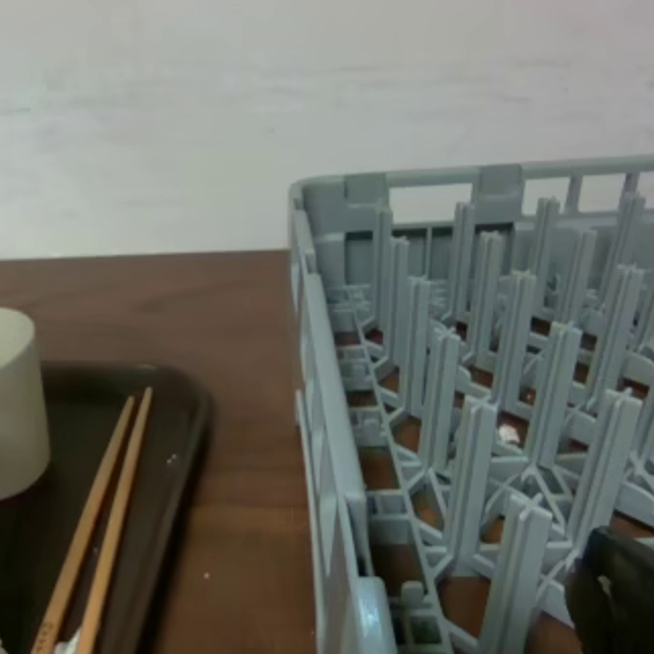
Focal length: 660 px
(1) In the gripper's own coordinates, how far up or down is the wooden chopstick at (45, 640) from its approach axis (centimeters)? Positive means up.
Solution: -14.9
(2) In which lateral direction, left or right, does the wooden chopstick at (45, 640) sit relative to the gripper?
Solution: left
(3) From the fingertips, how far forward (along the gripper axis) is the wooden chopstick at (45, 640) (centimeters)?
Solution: 12.3
